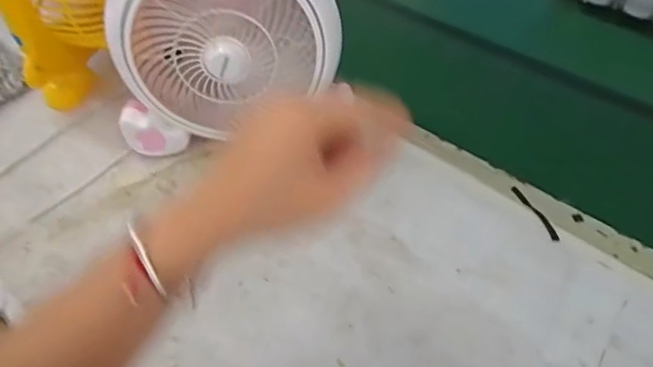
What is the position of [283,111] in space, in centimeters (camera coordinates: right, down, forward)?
(-2.3, -3.8, 26.5)

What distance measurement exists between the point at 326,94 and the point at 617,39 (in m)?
0.519

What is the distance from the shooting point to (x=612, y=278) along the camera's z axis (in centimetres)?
45.6

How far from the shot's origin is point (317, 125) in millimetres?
270

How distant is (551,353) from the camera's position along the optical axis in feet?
1.336

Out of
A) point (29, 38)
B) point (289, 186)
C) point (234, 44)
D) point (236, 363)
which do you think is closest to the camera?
point (289, 186)

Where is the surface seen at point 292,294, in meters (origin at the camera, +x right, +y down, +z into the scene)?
(-0.031, 0.100, 0.446)

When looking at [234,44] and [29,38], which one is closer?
[234,44]

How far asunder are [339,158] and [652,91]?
2.400ft

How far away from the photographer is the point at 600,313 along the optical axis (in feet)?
1.420

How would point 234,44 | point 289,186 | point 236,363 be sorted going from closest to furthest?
1. point 289,186
2. point 236,363
3. point 234,44

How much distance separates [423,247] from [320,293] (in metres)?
0.109

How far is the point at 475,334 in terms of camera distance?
0.419 m

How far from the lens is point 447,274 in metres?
0.458

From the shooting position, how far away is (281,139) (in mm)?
267

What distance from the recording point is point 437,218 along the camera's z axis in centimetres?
49.3

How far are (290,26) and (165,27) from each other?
0.378ft

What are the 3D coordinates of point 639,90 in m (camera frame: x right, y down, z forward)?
(0.500, -0.148, 0.796)

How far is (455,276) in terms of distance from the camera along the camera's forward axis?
1.496ft

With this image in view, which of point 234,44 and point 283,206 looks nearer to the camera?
point 283,206

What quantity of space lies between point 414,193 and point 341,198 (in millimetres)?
236

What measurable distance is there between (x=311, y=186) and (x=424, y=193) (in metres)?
0.257
